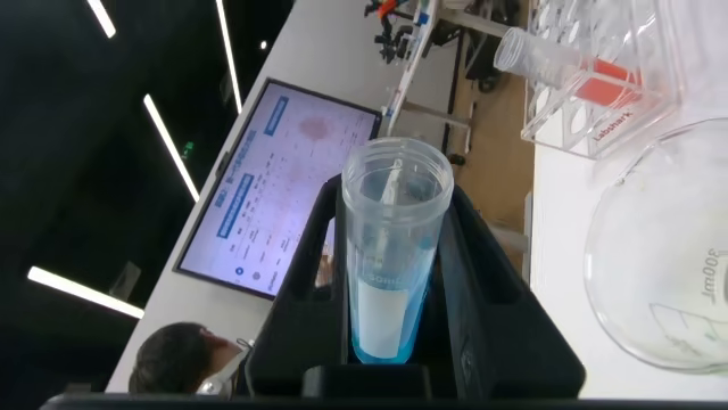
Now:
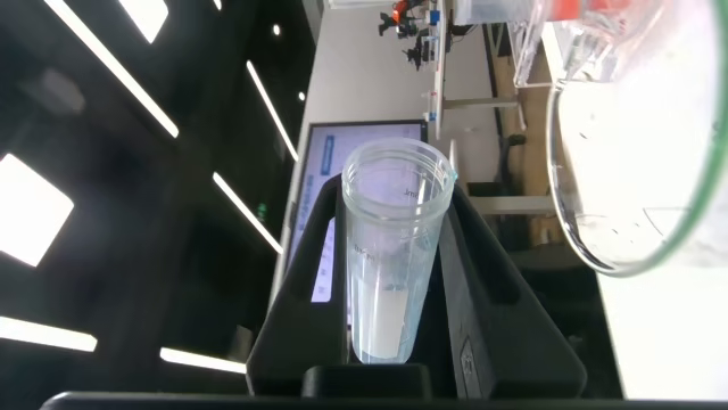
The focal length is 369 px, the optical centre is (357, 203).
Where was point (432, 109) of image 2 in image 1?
[392, 106]
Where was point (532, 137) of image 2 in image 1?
[471, 161]
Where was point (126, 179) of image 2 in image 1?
[36, 66]
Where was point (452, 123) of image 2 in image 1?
[404, 124]
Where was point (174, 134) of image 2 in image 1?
[109, 34]
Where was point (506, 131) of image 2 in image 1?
[450, 148]
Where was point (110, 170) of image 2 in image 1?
[17, 49]
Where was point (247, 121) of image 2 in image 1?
[199, 51]
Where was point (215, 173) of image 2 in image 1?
[147, 95]
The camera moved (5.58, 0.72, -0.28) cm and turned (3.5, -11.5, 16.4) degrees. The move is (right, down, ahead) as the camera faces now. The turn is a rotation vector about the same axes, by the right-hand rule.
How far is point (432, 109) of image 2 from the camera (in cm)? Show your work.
Match in image 1: (392, 106)
Lens distortion: small
With the camera's turn undone = (392, 106) rotated by (-3.5, 11.5, -16.4) degrees = (440, 110)
Parallax in x = 440 − 432 = 8 px, too small to triangulate
Depth ≈ 303.1 cm
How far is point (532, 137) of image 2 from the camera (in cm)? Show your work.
Match in image 1: (471, 161)
Lens distortion: small
With the camera's turn undone = (471, 161) rotated by (-3.5, 11.5, -16.4) degrees = (541, 137)
Parallax in x = 541 − 532 = 9 px, too small to triangulate
Depth ≈ 279.6 cm
